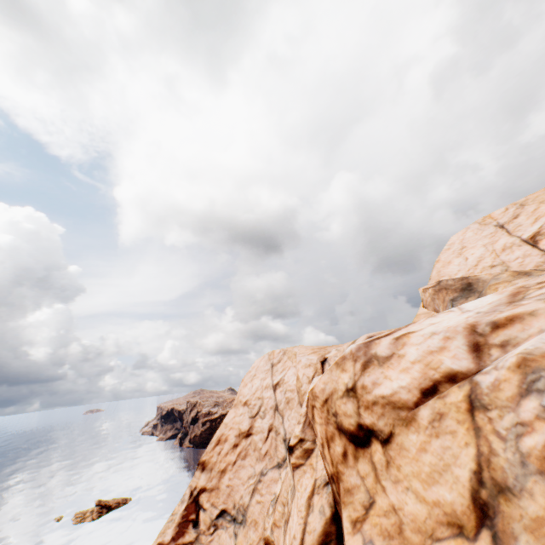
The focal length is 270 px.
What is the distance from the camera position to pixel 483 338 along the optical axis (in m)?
10.1

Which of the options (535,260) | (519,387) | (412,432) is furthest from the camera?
(535,260)

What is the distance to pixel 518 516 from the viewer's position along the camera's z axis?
6852 mm

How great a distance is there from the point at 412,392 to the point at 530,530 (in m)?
4.70

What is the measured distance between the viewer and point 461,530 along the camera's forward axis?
794cm

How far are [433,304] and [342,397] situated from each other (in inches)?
915

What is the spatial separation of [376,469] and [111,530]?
63080mm

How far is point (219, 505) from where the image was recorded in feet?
133

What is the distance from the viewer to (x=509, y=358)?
816cm

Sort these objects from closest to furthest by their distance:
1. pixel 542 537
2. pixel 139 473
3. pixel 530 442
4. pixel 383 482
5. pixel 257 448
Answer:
pixel 542 537, pixel 530 442, pixel 383 482, pixel 257 448, pixel 139 473

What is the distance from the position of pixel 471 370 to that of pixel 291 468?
15586mm

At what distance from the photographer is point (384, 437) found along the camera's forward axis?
11172 millimetres

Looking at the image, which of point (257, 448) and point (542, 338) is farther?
point (257, 448)

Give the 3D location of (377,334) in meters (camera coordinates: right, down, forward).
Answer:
(12.48, 7.33, 32.34)

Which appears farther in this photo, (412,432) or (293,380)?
(293,380)

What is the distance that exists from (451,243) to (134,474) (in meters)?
95.6

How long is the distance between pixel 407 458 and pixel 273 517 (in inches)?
671

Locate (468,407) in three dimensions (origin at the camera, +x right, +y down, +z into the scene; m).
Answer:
(6.31, 4.34, 8.77)

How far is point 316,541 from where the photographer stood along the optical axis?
1480 centimetres

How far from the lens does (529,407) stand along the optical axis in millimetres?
7371

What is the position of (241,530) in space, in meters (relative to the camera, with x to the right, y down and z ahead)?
(-4.05, 33.59, 35.53)

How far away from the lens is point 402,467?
10.2m

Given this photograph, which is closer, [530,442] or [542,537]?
[542,537]
